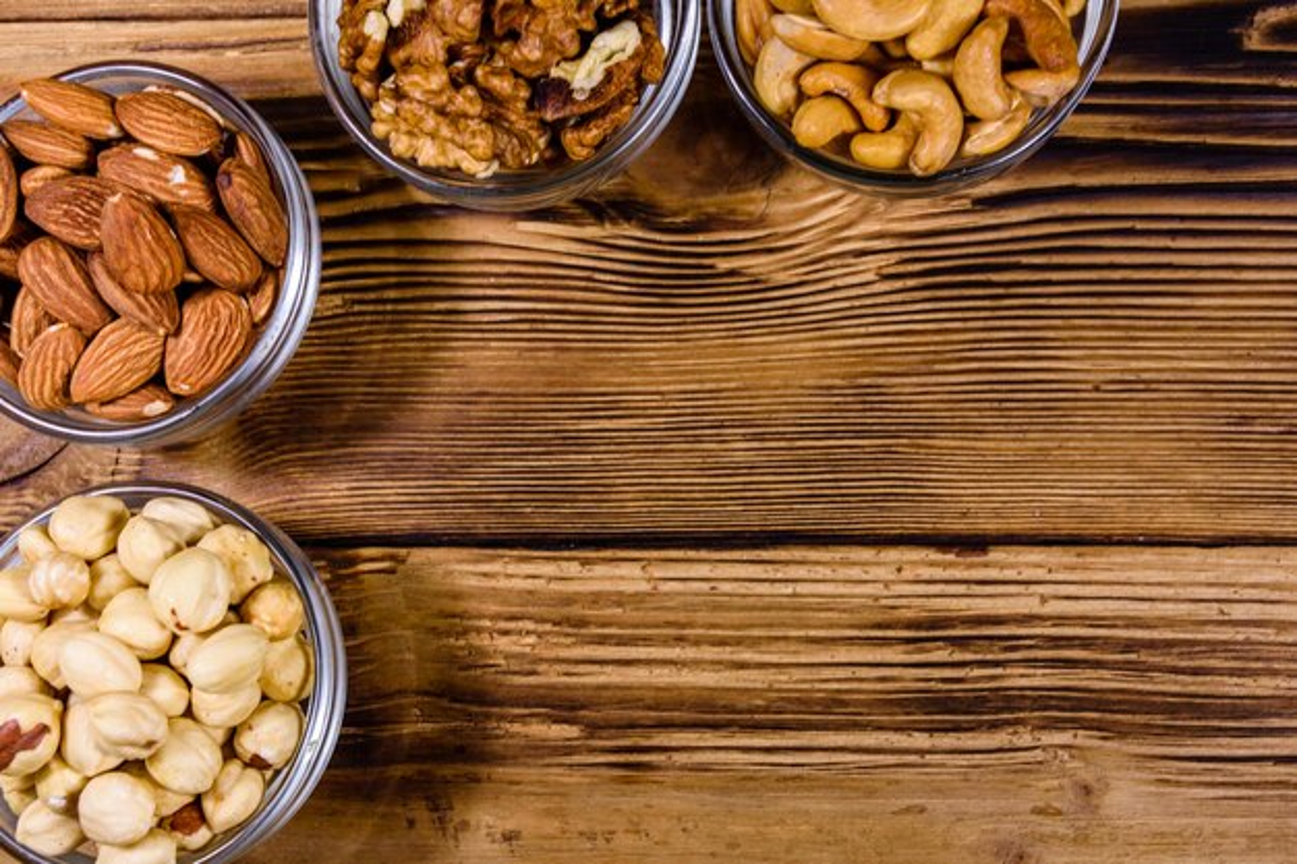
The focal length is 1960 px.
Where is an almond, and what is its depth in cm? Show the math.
Position in the image: (158, 175)
Edges: (100, 154), (214, 195)
Span in the image = √((214 − 100)² + (195 − 154)²) = 121 px
Physical span ≈ 2.3 cm
Distance = focal length × physical span ÷ span in the image = 1960 × 2.3 ÷ 121 = 37.3 cm
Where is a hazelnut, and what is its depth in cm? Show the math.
Position in the image: (191, 591)
Edges: (168, 626), (212, 554)
Span in the image = √((212 − 168)² + (626 − 554)²) = 84 px
Physical span ≈ 1.5 cm
Distance = focal length × physical span ÷ span in the image = 1960 × 1.5 ÷ 84 = 35.0 cm
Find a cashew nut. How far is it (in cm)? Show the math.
Position in the image: (927, 117)
Edges: (904, 69), (947, 164)
Span in the image = √((947 − 904)² + (164 − 69)²) = 104 px
Physical span ≈ 1.9 cm
Distance = focal length × physical span ÷ span in the image = 1960 × 1.9 ÷ 104 = 35.8 cm
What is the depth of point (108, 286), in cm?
36.5
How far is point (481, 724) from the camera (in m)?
0.40
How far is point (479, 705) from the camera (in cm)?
40.4
